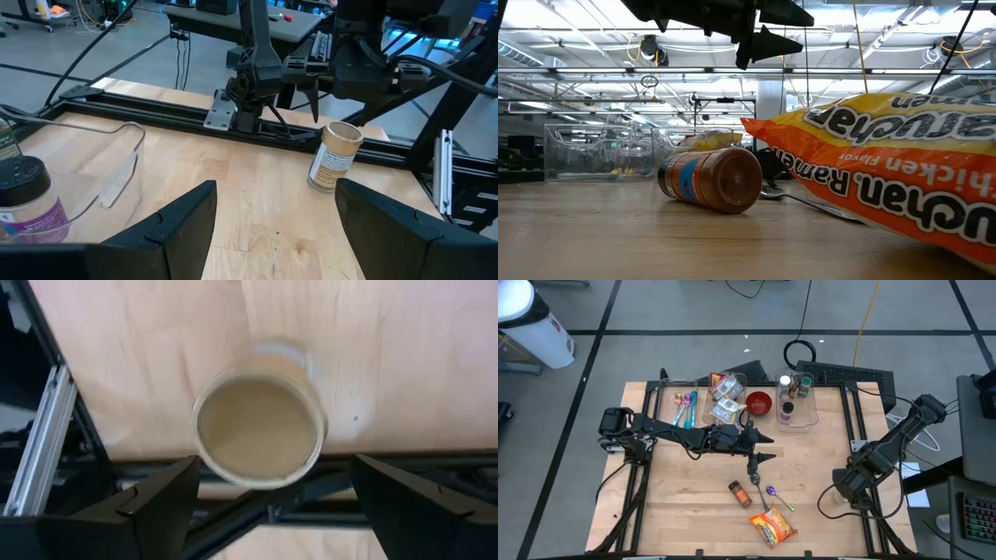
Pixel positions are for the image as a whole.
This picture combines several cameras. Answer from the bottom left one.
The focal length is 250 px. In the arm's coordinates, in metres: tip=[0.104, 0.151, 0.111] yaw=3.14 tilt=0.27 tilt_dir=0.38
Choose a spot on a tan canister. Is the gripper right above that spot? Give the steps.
Tan canister: pixel (259, 432)
Spot straight below the gripper: (275, 461)
Offset right in the image ≈ -0.008 m
Offset up in the image ≈ 0.013 m
Image right, in the arm's axes = (cos(yaw), sin(yaw)) = (cos(3.14), sin(3.14)) = (-1.000, 0.002)
Image up, in the arm's axes = (-sin(yaw), cos(yaw)) = (-0.002, -1.000)
Move = offset right · image right + offset up · image up = -0.008 · (-1.000, 0.002) + 0.013 · (-0.002, -1.000) = (0.008, -0.013) m
Target = tip + move = (0.104, 0.151) + (0.008, -0.013) = (0.112, 0.138) m
Length of the move = √(0.008² + (-0.013)²) = 0.015 m
Lined up (within 0.02 m)? 0.015 < 0.02, so yes
